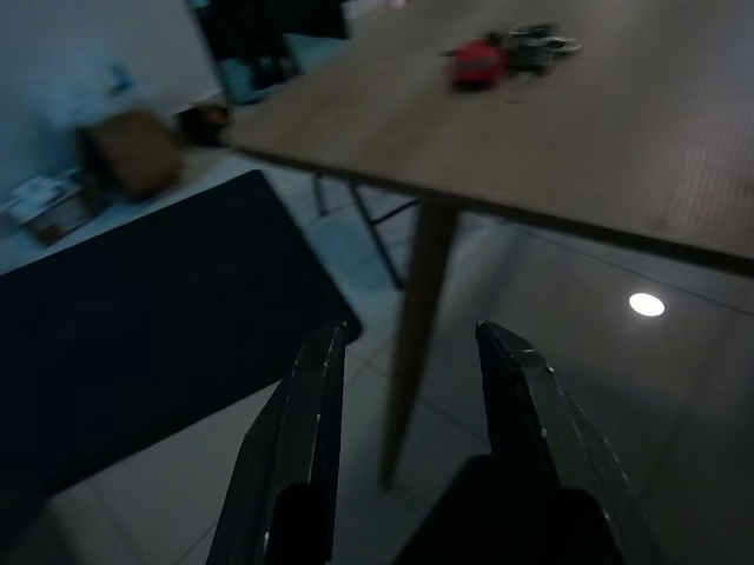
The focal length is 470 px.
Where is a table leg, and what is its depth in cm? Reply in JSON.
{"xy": [436, 228], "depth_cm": 44.5}
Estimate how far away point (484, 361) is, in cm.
10.1
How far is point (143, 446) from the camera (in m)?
0.97
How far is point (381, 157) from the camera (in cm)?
27.3
